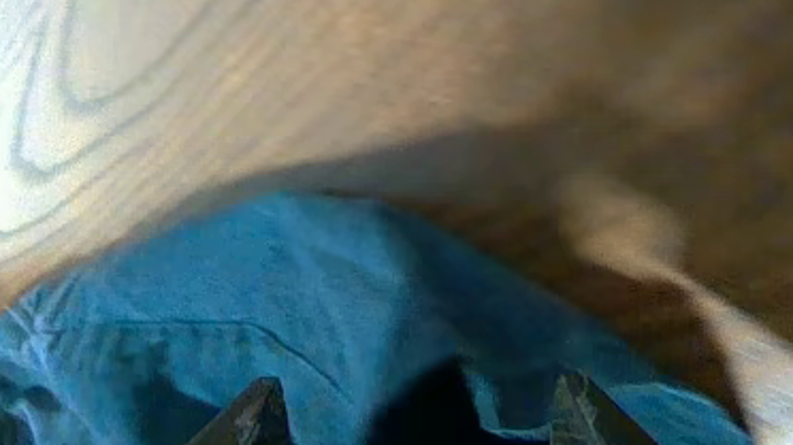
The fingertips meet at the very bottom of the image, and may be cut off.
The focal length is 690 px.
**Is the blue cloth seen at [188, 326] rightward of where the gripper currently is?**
no

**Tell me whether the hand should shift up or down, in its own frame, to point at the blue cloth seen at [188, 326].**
down

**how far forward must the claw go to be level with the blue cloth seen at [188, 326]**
0.104 m

